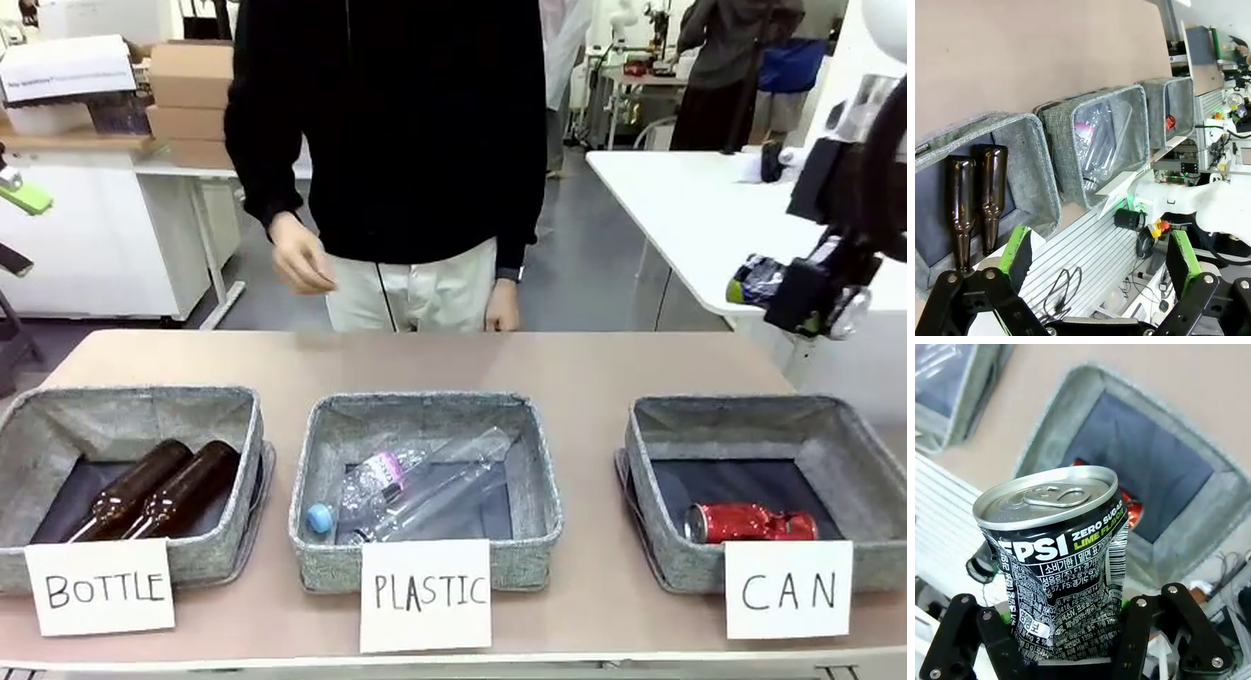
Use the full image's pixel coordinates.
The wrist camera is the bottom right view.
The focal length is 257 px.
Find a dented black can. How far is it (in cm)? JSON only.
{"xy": [1056, 560], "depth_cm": 9.8}
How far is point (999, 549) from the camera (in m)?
0.10
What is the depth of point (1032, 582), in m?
0.10
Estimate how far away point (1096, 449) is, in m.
0.37
